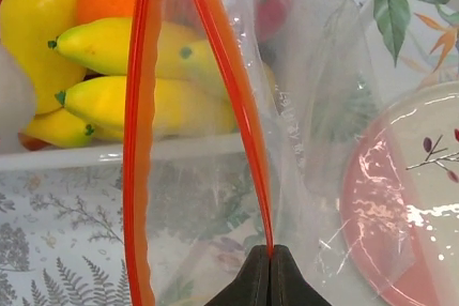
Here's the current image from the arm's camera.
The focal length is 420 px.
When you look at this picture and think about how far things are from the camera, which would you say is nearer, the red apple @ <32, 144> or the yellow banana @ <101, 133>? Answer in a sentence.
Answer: For the red apple @ <32, 144> versus the yellow banana @ <101, 133>, closer to the camera is the yellow banana.
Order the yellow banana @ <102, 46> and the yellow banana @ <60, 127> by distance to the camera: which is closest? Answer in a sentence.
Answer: Depth-wise, of the yellow banana @ <102, 46> and the yellow banana @ <60, 127>, the nearer is the yellow banana @ <102, 46>.
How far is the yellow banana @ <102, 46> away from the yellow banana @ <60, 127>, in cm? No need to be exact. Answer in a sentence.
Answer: A straight line from the yellow banana @ <102, 46> to the yellow banana @ <60, 127> would be 13 cm long.
